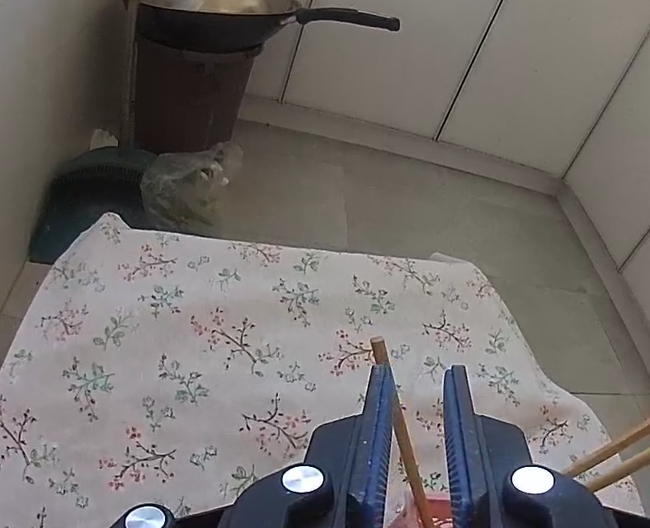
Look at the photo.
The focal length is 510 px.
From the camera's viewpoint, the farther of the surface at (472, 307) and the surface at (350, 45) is the surface at (350, 45).
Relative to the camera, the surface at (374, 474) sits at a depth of 3.3 inches.
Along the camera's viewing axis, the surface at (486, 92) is 45.2 inches out.
